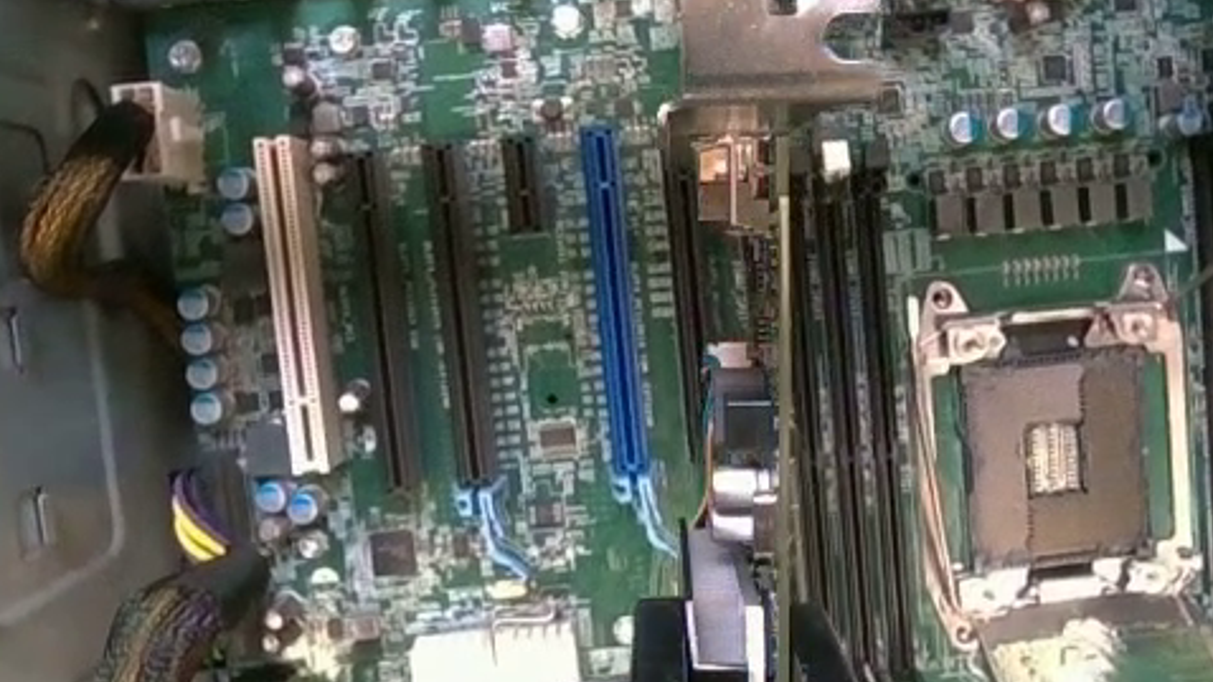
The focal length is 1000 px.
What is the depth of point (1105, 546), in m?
0.27
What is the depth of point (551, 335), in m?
0.27
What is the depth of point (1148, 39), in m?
0.27
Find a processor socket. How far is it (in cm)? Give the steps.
Location: (1051, 450)
Opposite edges: (1044, 309), (1064, 600)
Apparent size = √((1064 − 1044)² + (600 − 309)²) = 292 px
Physical size ≈ 7.9 cm
Depth = focal length × physical size / apparent size = 1000 × 7.9 / 292 = 27.1 cm
